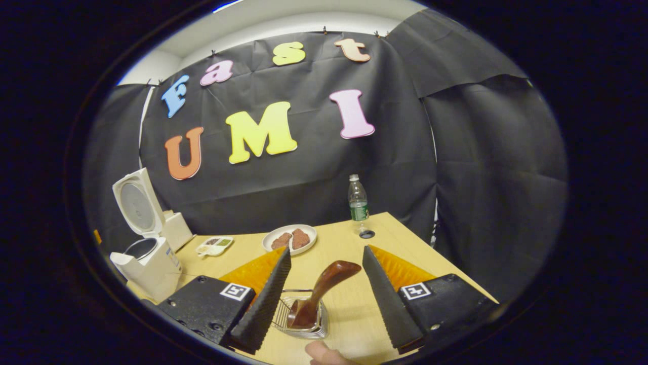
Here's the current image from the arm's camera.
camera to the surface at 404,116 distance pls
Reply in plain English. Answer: The depth of the surface at 404,116 is 29.1 inches.
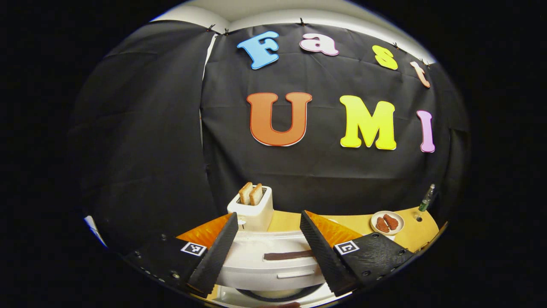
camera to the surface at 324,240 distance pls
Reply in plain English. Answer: The depth of the surface at 324,240 is 3.2 inches.
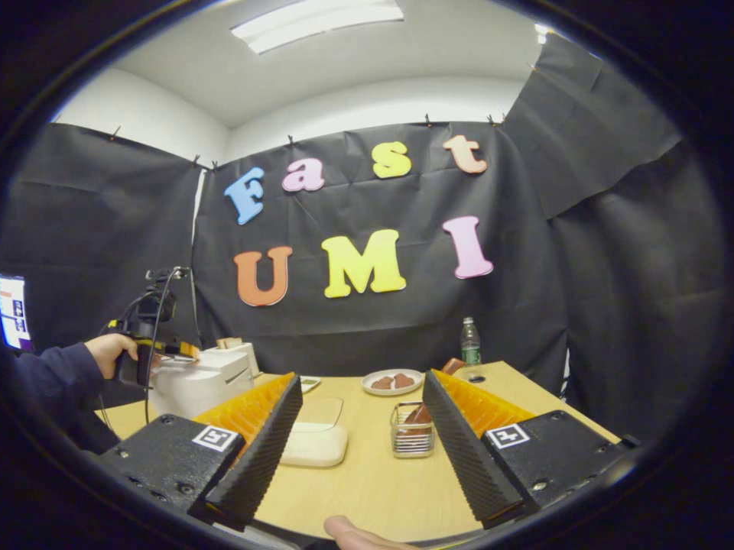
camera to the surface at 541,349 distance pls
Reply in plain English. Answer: The depth of the surface at 541,349 is 34.1 inches.
